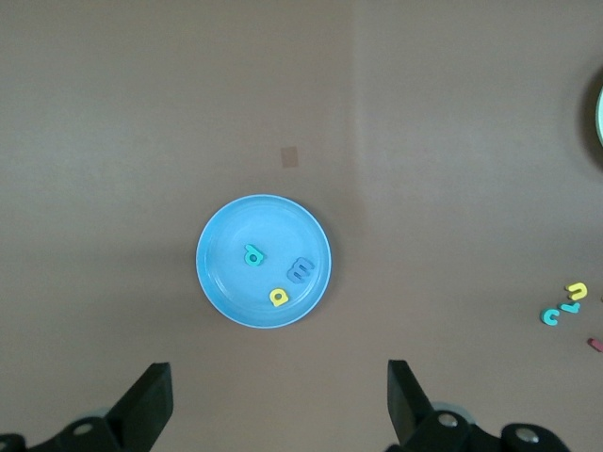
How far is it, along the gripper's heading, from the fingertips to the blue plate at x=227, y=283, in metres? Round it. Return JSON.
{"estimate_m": 0.39}
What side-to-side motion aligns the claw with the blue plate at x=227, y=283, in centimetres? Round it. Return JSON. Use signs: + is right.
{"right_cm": -11}
